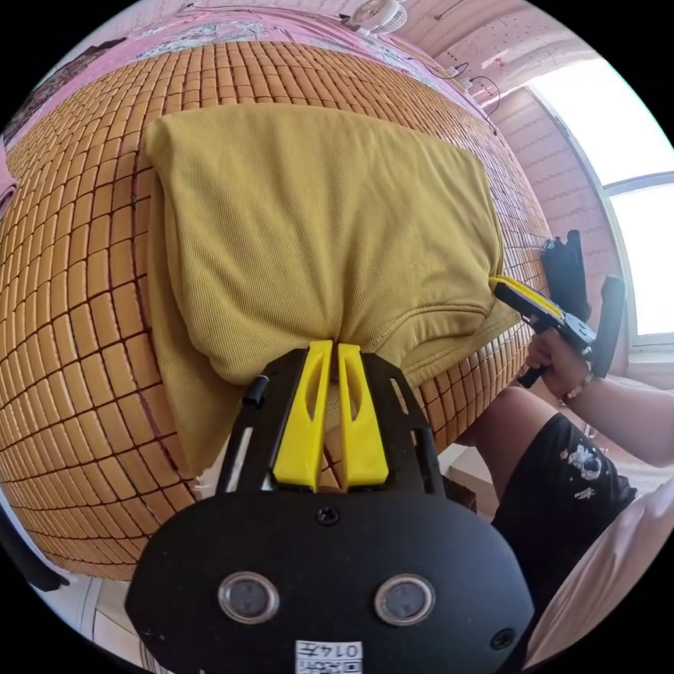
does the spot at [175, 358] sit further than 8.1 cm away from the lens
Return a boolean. true
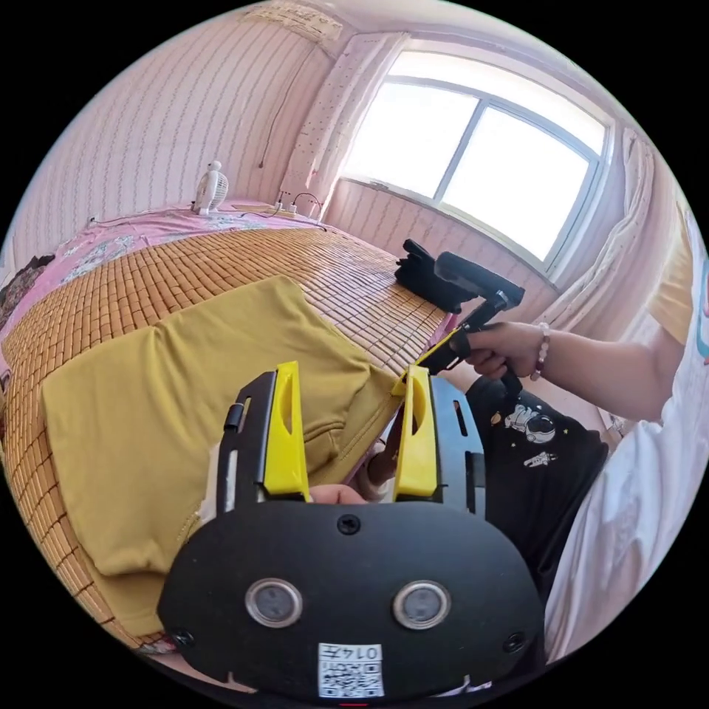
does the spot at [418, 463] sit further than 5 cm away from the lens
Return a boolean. true
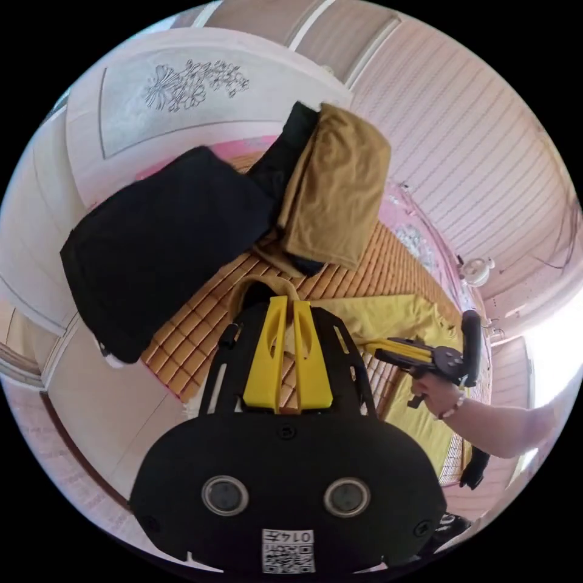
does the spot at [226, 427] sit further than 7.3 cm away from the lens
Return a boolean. false
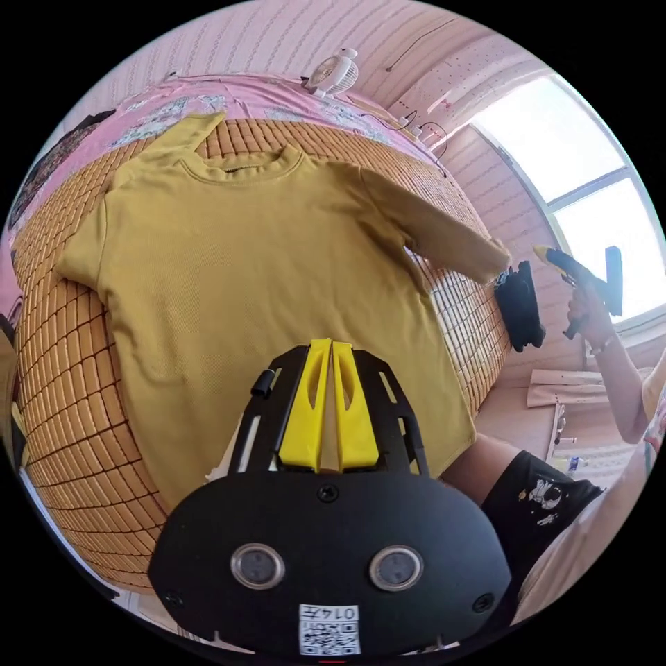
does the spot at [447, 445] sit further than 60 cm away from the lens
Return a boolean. false
